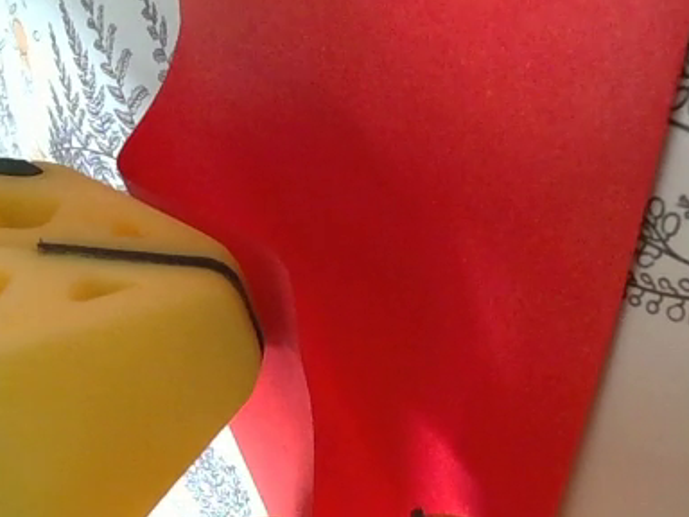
- Estimate the distance from the camera to the surface at (444, 352). Report lengths in millimetres.
- 92 millimeters
- Estimate the distance from the camera to the sheet at (483, 119). Report lengths in millimetres.
- 76 millimeters
- Estimate the distance from the camera to the surface at (81, 282). Report lengths in millimetres.
- 73 millimeters
- Estimate the distance from the camera to the surface at (654, 332). Report lengths in millimetres.
- 68 millimeters
- Estimate the distance from the camera to the surface at (515, 318). Report lengths in millimetres.
- 81 millimeters
- Estimate the distance from the camera to the surface at (282, 51). Report lengths in millimetres.
- 103 millimeters
